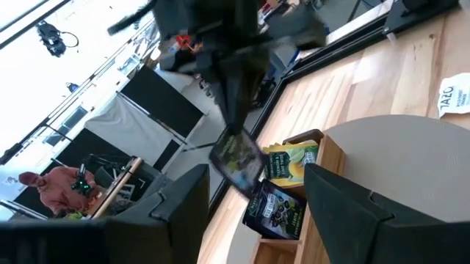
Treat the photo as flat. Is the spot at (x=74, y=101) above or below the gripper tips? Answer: above
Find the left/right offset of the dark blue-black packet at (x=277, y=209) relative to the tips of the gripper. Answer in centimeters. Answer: 4.3 cm to the right
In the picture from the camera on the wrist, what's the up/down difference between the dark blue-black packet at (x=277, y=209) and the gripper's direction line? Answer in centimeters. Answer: 14.2 cm down
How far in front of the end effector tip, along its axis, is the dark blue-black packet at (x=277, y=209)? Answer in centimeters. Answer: 16.0 cm
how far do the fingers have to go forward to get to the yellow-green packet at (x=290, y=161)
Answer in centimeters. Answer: 21.8 cm
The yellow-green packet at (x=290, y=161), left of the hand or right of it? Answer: right
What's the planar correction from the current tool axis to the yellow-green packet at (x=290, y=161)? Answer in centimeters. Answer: 6.8 cm to the right, then 10.2 cm down
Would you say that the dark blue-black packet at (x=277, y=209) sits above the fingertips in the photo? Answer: no
